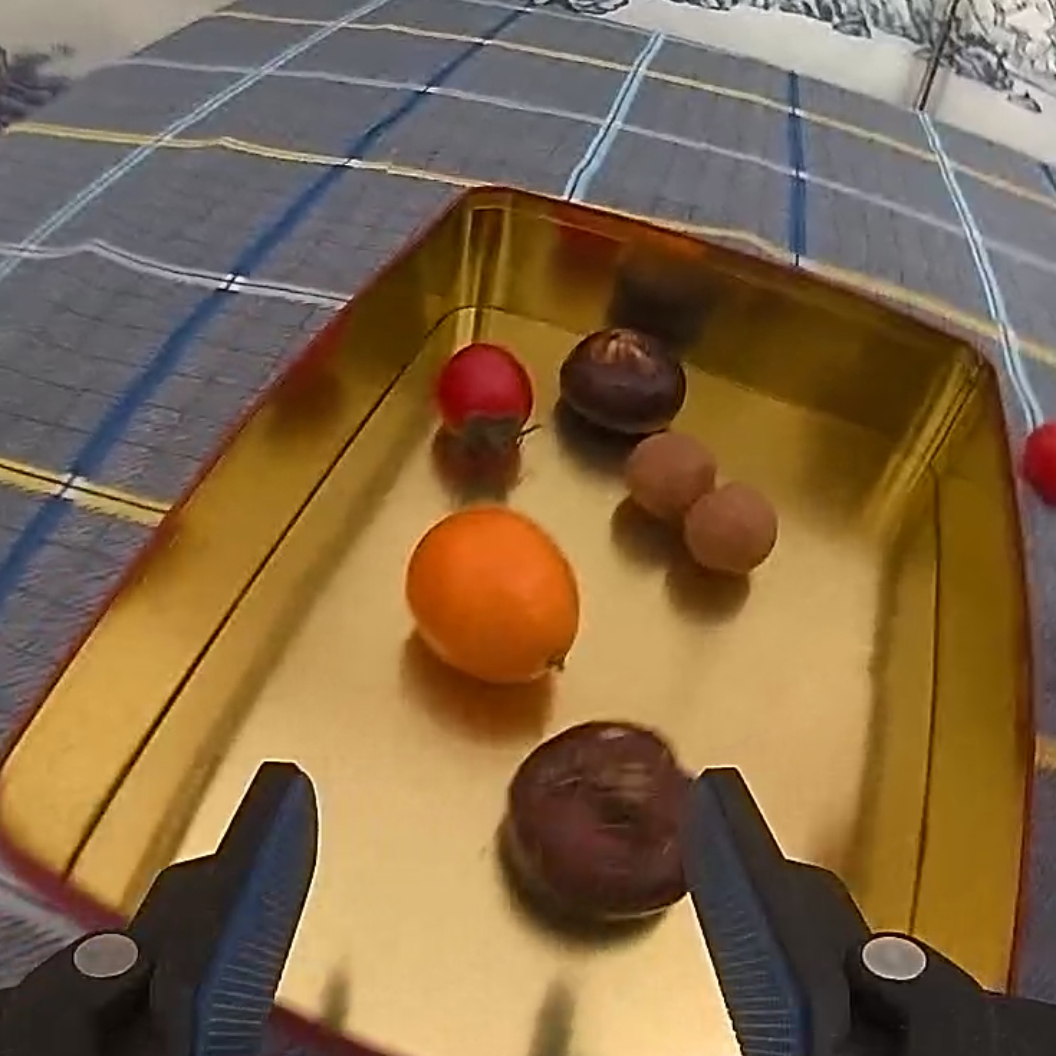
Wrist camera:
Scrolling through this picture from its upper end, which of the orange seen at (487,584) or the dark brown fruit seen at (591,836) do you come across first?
the orange

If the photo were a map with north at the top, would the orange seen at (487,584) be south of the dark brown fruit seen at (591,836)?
no

